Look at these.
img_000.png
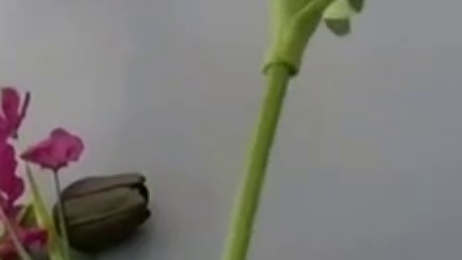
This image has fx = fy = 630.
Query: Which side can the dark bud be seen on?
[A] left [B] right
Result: A
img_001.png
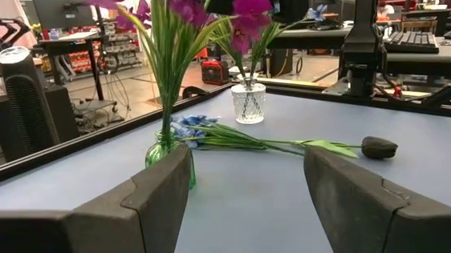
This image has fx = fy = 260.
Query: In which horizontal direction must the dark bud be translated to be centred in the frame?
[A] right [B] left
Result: B
